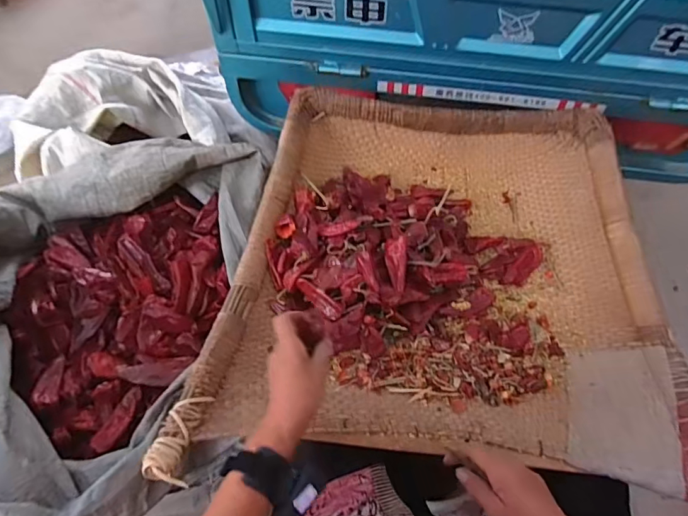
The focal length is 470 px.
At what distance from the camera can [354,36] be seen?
34.68 inches

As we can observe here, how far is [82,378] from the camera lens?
65.6 cm

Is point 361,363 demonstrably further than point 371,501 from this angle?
Yes

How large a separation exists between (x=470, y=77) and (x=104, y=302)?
0.75m

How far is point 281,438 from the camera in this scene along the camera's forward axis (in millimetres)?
452

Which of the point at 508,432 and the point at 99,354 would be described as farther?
the point at 99,354

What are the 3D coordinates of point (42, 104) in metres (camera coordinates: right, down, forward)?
(-0.784, -0.396, 1.271)

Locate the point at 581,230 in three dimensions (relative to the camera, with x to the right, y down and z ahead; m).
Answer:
(0.399, -0.043, 0.776)

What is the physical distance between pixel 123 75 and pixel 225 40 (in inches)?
21.15

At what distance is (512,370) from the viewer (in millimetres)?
640

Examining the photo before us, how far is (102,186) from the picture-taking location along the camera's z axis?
2.428 ft

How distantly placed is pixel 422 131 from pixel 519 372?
0.47m

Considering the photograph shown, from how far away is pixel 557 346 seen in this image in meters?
0.67

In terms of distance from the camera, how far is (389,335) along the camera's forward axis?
2.221 ft

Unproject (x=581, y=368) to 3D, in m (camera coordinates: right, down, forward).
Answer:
(0.340, 0.160, 0.649)

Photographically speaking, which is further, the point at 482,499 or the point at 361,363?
the point at 361,363

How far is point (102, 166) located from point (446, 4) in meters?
0.63

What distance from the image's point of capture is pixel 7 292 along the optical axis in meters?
0.66

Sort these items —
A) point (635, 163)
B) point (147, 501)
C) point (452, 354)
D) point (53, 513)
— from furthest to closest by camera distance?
point (635, 163) > point (452, 354) > point (147, 501) > point (53, 513)

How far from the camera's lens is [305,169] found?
83.0 centimetres

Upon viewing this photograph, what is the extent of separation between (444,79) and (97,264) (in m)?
0.70

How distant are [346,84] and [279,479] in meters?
0.77

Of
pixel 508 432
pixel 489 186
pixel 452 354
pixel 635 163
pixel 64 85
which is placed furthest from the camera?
pixel 64 85
